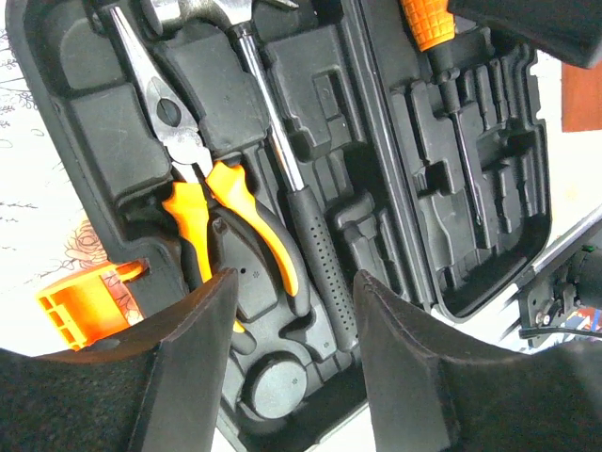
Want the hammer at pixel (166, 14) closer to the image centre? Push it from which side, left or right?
left

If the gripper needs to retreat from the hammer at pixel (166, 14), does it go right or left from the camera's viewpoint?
right

